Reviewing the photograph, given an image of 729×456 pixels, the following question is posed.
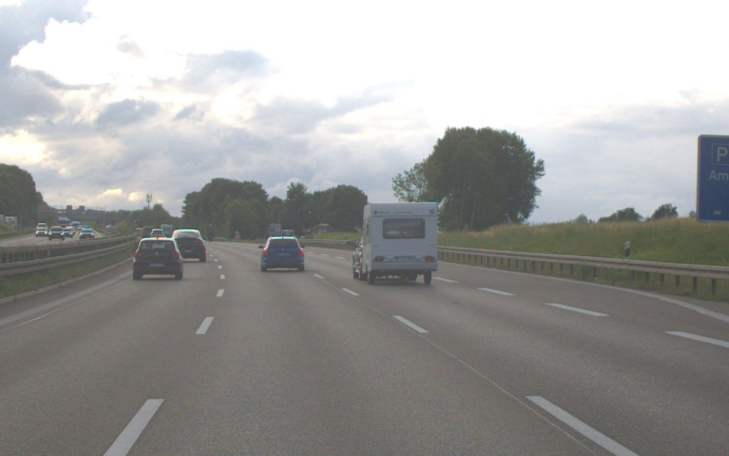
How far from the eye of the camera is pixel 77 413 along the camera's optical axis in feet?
51.6

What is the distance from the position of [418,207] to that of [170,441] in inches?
1605

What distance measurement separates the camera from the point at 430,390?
18042 mm

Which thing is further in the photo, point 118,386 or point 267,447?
point 118,386

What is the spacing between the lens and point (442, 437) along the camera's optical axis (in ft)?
46.0

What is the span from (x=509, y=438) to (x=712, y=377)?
6.14 metres

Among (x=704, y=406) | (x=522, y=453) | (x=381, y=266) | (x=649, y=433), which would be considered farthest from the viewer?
(x=381, y=266)

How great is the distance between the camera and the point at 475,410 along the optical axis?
15963 mm

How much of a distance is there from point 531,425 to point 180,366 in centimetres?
769

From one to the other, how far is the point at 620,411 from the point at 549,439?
7.97 ft

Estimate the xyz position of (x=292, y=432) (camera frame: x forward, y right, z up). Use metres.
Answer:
(14.20, -0.56, -1.58)

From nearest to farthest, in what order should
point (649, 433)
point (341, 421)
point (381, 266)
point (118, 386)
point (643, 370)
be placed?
point (649, 433), point (341, 421), point (118, 386), point (643, 370), point (381, 266)

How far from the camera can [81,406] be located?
16.7 metres

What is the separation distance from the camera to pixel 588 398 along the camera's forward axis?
17.2 meters

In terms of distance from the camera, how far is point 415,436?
14.0 meters

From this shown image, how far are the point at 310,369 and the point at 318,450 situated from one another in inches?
300

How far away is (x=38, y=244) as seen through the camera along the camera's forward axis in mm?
50584

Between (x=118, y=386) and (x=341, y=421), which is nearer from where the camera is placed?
(x=341, y=421)

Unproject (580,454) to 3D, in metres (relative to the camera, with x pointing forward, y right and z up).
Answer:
(12.78, 1.51, -1.57)

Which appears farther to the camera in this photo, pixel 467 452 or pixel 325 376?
pixel 325 376

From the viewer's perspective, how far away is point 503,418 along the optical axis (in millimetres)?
15318

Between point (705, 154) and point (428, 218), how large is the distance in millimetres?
8268

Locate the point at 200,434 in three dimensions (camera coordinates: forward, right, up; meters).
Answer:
(14.15, -1.27, -1.59)
